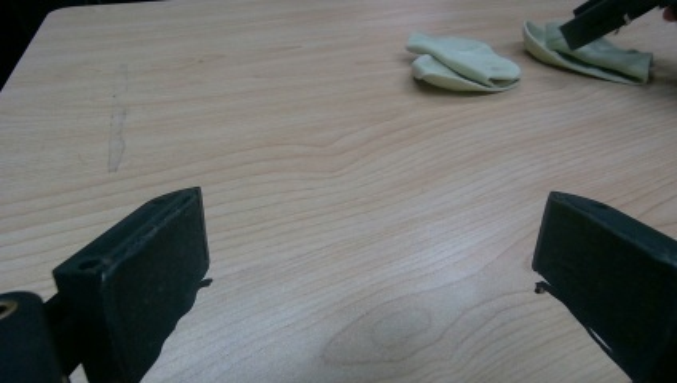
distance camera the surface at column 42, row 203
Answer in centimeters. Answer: 17.4
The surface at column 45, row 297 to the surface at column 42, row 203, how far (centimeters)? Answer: 6.4
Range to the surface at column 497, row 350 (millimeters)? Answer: 127
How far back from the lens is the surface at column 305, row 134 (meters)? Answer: 0.225
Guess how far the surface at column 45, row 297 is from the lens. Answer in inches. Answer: 5.3
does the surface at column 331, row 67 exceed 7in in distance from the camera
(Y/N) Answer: Y
